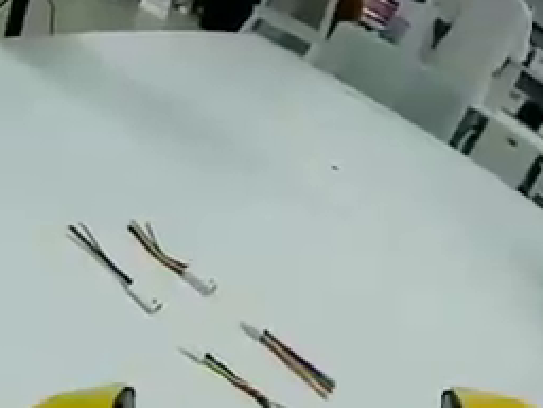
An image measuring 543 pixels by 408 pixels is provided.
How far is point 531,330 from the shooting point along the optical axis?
0.488 m

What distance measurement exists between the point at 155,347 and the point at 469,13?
98.08 inches

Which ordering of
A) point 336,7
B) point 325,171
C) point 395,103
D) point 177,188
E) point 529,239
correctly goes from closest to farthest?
point 177,188 → point 325,171 → point 529,239 → point 395,103 → point 336,7

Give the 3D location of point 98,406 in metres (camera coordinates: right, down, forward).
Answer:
(-0.038, 0.045, 0.087)

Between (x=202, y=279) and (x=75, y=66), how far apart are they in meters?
0.414

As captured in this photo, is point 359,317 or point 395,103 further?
point 395,103

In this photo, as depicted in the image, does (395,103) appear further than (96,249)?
Yes

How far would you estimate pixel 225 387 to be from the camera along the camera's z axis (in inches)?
10.55

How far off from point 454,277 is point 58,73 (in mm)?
580

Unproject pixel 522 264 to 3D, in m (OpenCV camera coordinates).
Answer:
(0.415, 0.101, 0.654)

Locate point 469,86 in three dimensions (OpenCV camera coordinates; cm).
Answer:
(108.3, -64.3, 222.2)

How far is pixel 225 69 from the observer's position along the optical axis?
84.8 centimetres

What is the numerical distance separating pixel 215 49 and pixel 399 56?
1.773ft

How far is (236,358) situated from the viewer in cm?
29.3

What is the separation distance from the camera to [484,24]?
2113 mm

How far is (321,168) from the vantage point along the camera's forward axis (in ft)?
2.033

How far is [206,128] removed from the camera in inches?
22.84

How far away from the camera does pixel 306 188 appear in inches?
21.68

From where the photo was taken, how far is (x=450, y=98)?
1.132m

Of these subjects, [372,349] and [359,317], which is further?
[359,317]

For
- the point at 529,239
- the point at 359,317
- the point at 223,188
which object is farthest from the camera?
the point at 529,239

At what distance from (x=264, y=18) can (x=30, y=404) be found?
2.577m

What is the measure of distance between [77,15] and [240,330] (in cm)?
370.2
